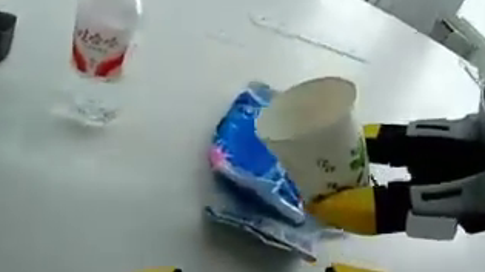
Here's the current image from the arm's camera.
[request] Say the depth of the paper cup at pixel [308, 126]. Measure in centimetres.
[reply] Approximately 18.2 centimetres.
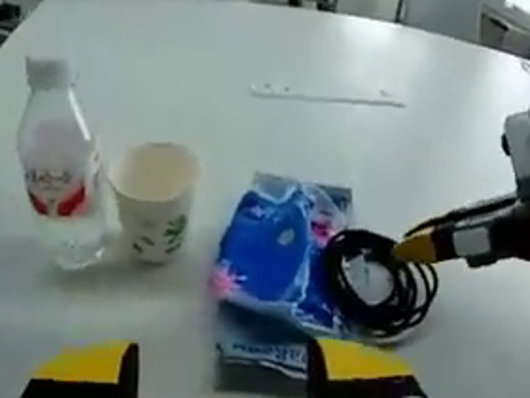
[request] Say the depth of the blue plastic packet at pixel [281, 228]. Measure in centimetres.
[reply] Approximately 33.5 centimetres.
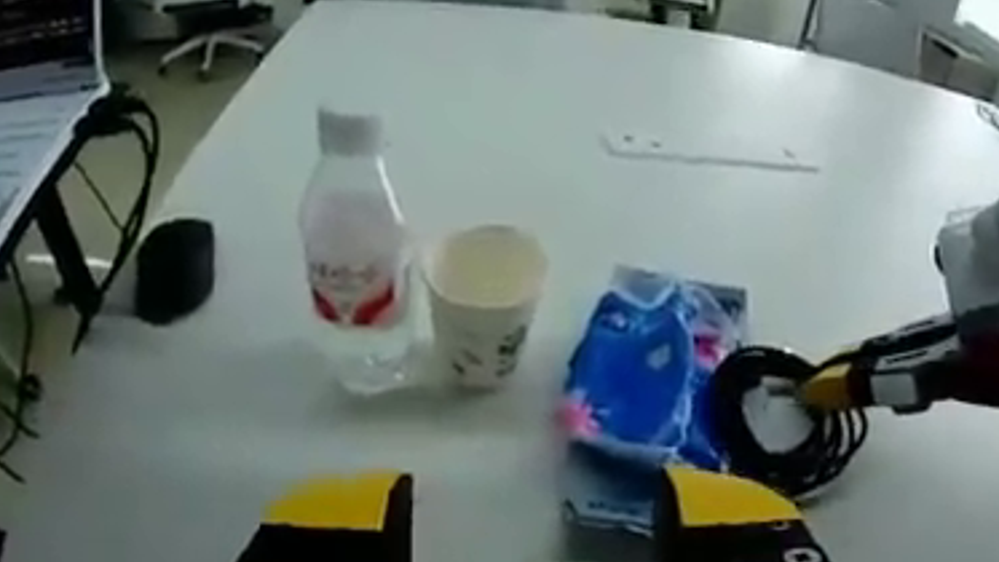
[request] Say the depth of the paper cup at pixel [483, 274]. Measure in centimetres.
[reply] Approximately 31.7 centimetres.
